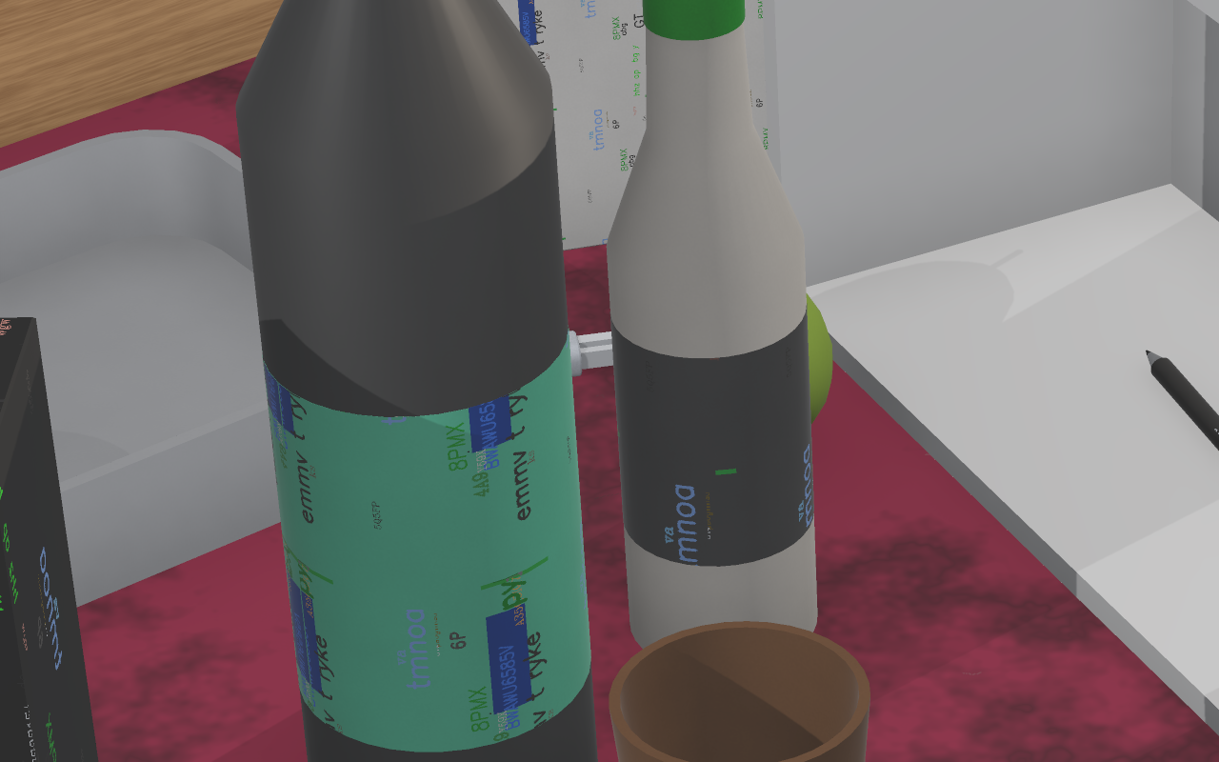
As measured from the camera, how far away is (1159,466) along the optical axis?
1.449 meters

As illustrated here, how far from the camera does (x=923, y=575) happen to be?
141.8 centimetres

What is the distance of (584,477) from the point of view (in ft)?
4.854

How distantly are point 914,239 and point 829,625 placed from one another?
0.220 m

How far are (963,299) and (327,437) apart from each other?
37.6 cm

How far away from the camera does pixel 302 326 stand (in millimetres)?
1219

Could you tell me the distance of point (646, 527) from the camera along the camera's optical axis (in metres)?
1.362

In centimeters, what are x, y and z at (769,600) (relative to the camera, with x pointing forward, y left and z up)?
(136.9, -5.0, -6.8)

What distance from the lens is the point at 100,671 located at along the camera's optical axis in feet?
4.585

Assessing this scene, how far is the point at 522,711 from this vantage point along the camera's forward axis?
128.4 centimetres

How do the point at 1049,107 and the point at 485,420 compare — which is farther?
the point at 1049,107

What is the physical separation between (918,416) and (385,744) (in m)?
0.278

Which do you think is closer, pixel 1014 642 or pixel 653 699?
pixel 653 699

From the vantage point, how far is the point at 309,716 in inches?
51.46

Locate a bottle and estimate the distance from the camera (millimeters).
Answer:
[709, 347], 1316 millimeters

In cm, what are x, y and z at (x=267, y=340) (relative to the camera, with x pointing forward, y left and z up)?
(124.1, 9.7, 1.1)

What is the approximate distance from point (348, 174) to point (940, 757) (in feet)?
0.930
